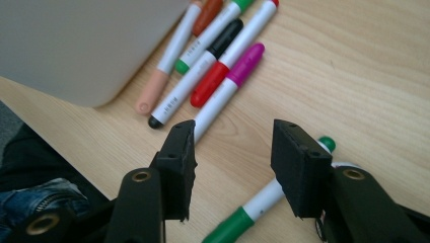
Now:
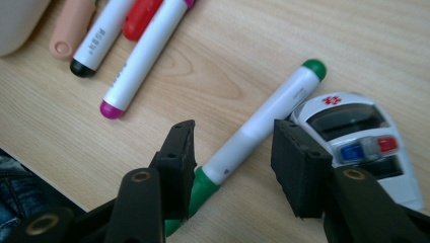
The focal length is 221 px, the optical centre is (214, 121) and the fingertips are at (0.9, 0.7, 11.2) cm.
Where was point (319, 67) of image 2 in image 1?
[330, 143]
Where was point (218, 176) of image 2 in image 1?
[255, 214]
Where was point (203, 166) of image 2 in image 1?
[243, 206]
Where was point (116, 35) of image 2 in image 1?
[182, 101]
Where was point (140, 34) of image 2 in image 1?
[203, 104]
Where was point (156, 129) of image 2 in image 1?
[207, 173]
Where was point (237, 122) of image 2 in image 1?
[269, 175]
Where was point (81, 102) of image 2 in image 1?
[149, 146]
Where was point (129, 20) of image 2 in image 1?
[196, 93]
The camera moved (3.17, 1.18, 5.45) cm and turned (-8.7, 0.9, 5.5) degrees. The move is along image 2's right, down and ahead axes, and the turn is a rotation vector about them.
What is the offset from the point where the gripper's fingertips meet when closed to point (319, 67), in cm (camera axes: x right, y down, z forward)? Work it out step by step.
Match in image 1: (330, 143)
Lens distortion: small
Corrected for the turn = (330, 143) rotated by (8.7, -0.9, -5.5) degrees = (326, 98)
Shift in y = 98 - 67 = 31 px
Pixels from centre = 98 - 121 = -23 px
Depth = (focal length * move down - pixels from centre * move ahead) / shift = (221 * 1.18 - (-23) * 5.45) / 31 = (260.78 - (-125.35)) / 31 = 386.13 / 31 = 12.5 cm
Right of the camera = (x - centre x) * depth / focal length = (319 - 214) * 12.5 / 221 = 5.9 cm
Down from the camera = (y - centre y) * depth / focal length = (67 - 121) * 12.5 / 221 = -3.1 cm
From the fingertips = (right, down, depth) - fingertips = (5.9, -3.1, 12.5) - (0.9, 0.7, 11.2) = (5.0, -3.8, 1.3) cm
Would the fingertips close on that exact spot? no
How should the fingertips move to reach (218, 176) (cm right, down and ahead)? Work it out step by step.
Match in image 1: (255, 214)
Lens distortion: small
Corrected for the turn = (255, 214) rotated by (8.7, -0.9, -5.5) degrees = (256, 173)
Shift in x = 256 - 218 = 38 px
Pixels from centre = 256 - 214 = 42 px
Depth = (focal length * move right - pixels from centre * move ahead) / shift = (221 * 3.17 - 42 * 5.45) / 38 = (700.57 - 228.9) / 38 = 471.67 / 38 = 12.4 cm
Right of the camera = (x - centre x) * depth / focal length = (218 - 214) * 12.4 / 221 = 0.2 cm
Down from the camera = (y - centre y) * depth / focal length = (176 - 121) * 12.4 / 221 = 3.1 cm
From the fingertips = (right, down, depth) - fingertips = (0.2, 3.1, 12.4) - (0.9, 0.7, 11.2) = (-0.7, 2.4, 1.2) cm
Would the fingertips close on that exact spot? no
